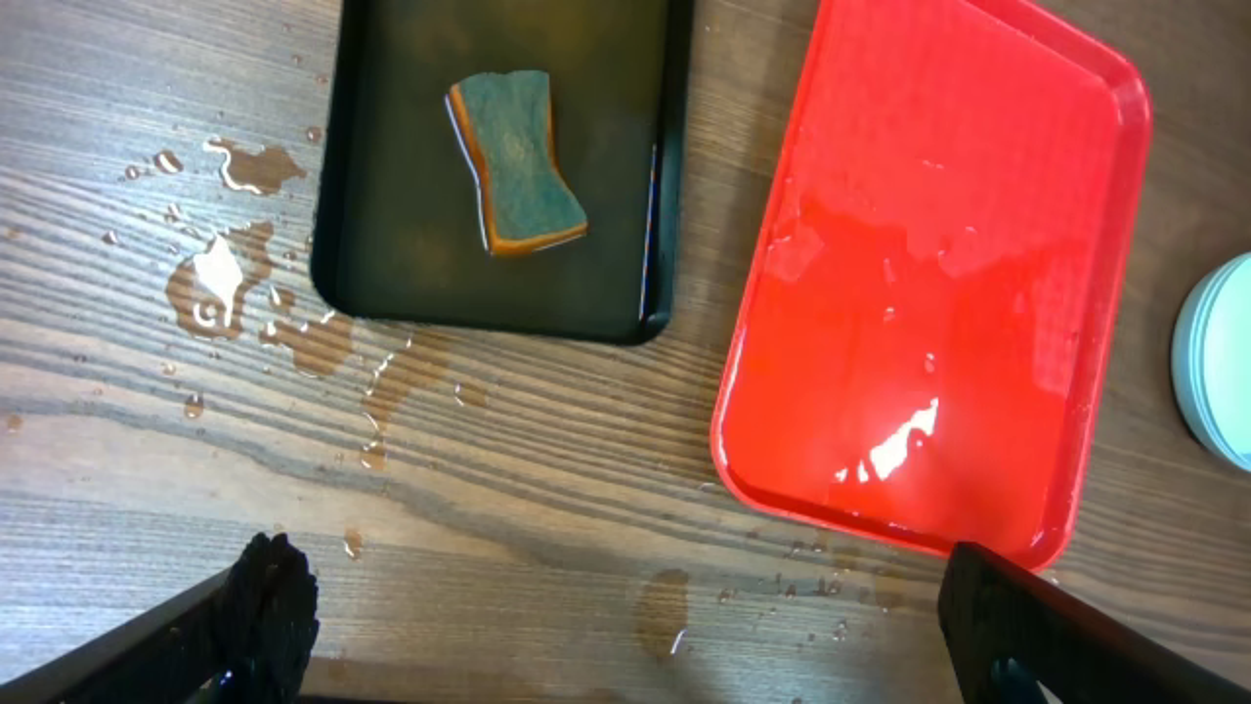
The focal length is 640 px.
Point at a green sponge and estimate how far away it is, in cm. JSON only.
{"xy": [532, 214], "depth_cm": 34.2}
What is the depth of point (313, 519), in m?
0.335
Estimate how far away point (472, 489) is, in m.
0.357
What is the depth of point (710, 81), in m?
0.405
